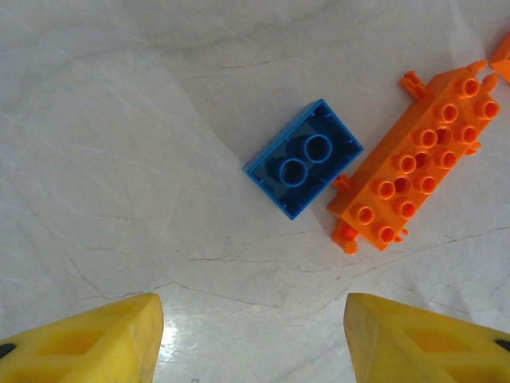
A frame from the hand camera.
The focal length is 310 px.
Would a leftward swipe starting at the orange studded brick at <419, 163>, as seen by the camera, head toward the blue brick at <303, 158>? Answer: yes
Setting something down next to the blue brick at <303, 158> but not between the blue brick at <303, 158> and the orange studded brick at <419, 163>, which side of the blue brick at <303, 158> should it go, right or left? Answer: left
